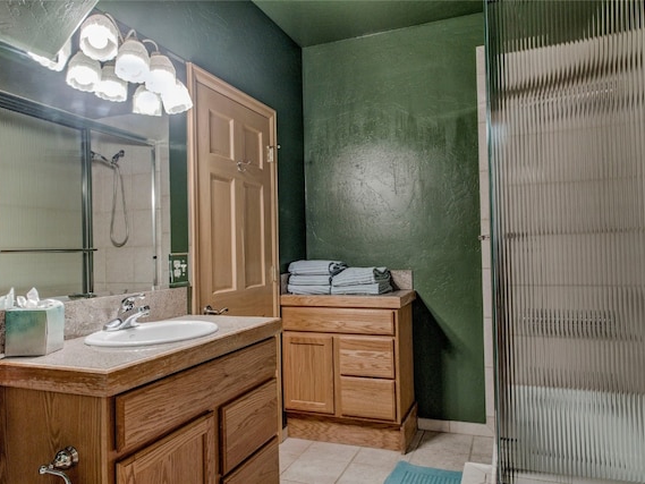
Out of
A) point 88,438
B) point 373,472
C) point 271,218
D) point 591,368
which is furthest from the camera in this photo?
point 271,218

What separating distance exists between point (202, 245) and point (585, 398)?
174cm

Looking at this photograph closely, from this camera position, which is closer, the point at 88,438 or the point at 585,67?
the point at 585,67

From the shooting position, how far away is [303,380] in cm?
272

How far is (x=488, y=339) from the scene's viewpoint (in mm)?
2716

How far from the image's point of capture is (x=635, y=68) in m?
0.73

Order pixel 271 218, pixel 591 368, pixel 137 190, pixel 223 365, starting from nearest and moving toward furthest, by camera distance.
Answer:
pixel 591 368
pixel 223 365
pixel 137 190
pixel 271 218

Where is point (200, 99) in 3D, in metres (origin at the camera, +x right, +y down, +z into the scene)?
(-0.59, -0.69, 2.16)

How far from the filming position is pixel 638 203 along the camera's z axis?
724 mm

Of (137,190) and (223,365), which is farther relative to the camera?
(137,190)

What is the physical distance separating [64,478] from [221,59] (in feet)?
6.57

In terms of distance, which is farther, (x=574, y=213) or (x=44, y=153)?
(x=44, y=153)

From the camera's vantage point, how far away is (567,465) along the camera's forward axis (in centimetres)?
77

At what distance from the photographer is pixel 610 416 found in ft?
2.43

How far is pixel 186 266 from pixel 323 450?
1379 millimetres

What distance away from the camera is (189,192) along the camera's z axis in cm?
208

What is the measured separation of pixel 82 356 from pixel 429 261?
2226mm

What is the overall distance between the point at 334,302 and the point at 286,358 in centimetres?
48

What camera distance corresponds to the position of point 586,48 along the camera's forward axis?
75 cm

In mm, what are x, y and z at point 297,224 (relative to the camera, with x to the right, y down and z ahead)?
(-176, -120, 3159)

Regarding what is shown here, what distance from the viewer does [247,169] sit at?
257 cm

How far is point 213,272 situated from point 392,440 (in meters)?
1.40

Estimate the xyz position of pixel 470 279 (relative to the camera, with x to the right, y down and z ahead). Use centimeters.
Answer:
(94, 24, 285)
